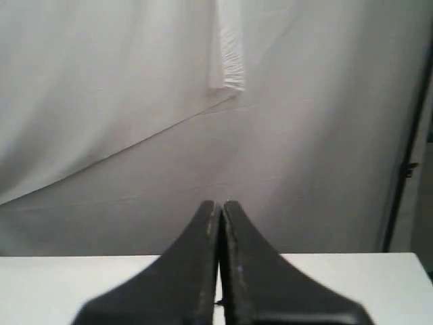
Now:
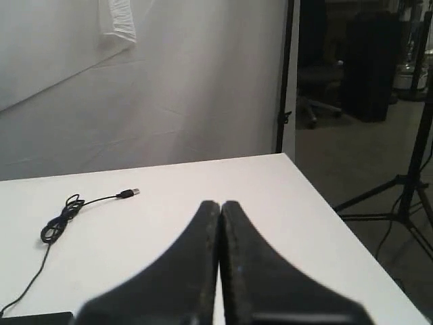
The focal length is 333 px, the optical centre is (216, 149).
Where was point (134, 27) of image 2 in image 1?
[245, 75]
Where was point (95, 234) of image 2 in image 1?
out of view
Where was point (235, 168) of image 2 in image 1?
[353, 276]
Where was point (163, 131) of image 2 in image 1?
[264, 177]
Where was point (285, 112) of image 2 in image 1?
[410, 162]
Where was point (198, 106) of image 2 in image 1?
[304, 154]
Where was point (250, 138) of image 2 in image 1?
[362, 190]
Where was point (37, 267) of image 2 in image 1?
out of view
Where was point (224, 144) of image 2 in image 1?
[330, 194]
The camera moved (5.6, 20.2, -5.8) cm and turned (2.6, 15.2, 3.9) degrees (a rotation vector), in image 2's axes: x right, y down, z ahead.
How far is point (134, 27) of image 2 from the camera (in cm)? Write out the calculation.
Match in image 1: (245, 75)
Lens distortion: small
Without the rotation = (245, 75) rotated by (-2.6, -15.2, -3.9) degrees = (151, 91)
Shift in y = 91 - 27 = 64 px
Pixels from centre = 91 - 149 = -58 px
Depth = (focal length * move down - pixels from centre * move ahead) / shift = (333 * 20.2 - (-58) * (-5.8)) / 64 = (6726.6 - 336.4) / 64 = 6390.2 / 64 = 99.8 cm
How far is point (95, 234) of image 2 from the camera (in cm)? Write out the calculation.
Match in image 1: out of view, so can't triangulate
Depth: about 49.6 cm
